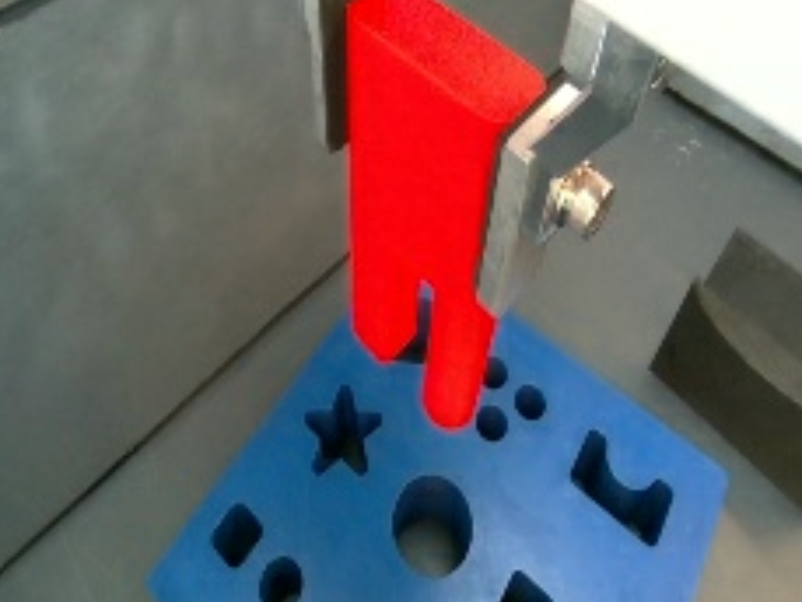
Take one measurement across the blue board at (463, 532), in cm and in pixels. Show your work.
Real size ≈ 28.5 cm
Edges: (183, 532), (712, 532)
Apparent size = 712 - 183 = 529 px
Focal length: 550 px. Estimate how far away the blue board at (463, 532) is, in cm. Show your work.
Distance = focal length × real size / apparent size = 550 × 28.5 / 529 = 29.6 cm
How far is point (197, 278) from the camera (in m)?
0.385
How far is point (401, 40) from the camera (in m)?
0.127
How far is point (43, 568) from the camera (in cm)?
33.7
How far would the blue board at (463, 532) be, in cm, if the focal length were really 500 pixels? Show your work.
Distance = focal length × real size / apparent size = 500 × 28.5 / 529 = 26.9 cm
